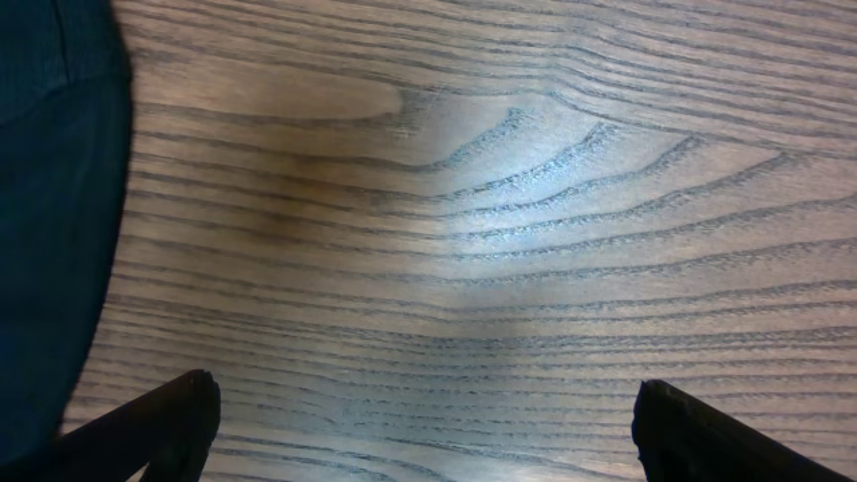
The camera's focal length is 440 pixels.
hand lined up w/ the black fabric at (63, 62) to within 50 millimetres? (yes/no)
No
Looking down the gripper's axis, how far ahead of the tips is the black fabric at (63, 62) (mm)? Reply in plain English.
70 millimetres in the pointing direction.
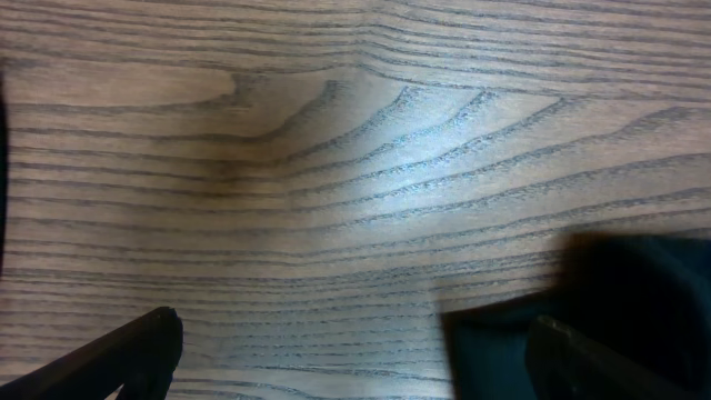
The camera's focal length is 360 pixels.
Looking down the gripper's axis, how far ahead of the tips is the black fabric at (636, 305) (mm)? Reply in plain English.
50 millimetres in the pointing direction.
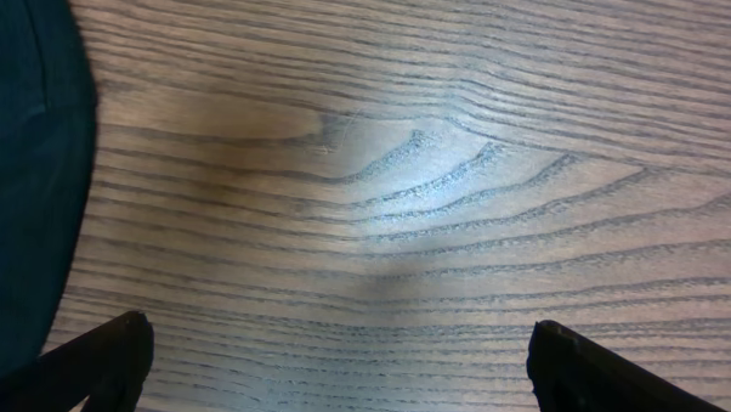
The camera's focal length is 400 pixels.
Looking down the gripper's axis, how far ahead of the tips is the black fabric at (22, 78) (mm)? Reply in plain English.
75 millimetres in the pointing direction.
